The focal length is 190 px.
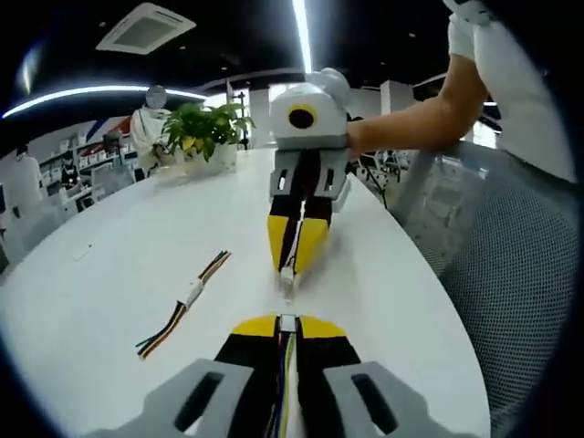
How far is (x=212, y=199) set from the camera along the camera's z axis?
1.404ft

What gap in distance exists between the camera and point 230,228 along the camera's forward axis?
0.962ft

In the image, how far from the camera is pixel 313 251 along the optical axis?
0.158 metres

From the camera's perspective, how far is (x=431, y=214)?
245mm

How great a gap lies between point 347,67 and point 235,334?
519.2cm

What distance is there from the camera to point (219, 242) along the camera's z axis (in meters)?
0.256

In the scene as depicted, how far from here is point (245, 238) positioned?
0.864 feet

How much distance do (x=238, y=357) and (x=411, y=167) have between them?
374 mm

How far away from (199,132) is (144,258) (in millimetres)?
559

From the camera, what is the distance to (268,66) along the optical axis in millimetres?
3406

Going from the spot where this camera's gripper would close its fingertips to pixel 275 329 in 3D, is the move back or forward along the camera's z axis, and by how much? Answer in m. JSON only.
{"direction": "back", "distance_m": 0.035}

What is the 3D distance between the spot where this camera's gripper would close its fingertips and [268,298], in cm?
4.7

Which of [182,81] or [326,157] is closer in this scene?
[326,157]

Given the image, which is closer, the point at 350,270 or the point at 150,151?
the point at 350,270

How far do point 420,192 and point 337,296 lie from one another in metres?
0.245

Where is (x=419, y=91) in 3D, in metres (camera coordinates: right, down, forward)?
(3.364, -3.519, 3.207)

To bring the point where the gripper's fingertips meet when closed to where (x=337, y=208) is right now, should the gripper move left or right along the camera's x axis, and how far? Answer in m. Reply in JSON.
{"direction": "right", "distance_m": 0.045}

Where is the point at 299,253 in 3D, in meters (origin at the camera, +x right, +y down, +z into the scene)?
(0.008, 0.022, 0.158)

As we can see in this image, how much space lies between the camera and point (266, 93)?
445.5 centimetres

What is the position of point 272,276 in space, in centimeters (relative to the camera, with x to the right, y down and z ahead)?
(-1.8, 5.1, 19.3)

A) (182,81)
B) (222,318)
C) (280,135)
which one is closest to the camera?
(222,318)

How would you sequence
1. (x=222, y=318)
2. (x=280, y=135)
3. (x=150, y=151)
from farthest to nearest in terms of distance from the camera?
(x=150, y=151) → (x=280, y=135) → (x=222, y=318)

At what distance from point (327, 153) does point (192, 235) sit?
229 millimetres

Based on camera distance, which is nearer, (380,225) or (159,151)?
(380,225)

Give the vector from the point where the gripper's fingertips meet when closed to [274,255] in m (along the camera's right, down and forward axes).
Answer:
(-0.011, -0.026, 0.041)

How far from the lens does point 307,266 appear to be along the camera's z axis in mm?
205

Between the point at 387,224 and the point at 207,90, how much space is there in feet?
20.084
